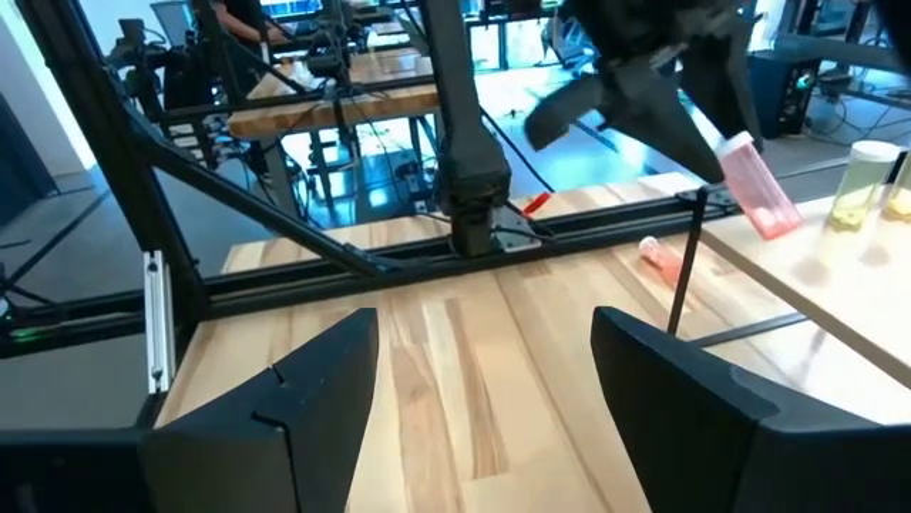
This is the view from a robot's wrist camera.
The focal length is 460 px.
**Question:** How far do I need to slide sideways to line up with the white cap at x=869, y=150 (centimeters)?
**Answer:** 28.7 centimeters right or so.

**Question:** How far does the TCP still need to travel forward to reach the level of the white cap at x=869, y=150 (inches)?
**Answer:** Around 9.3 inches forward.

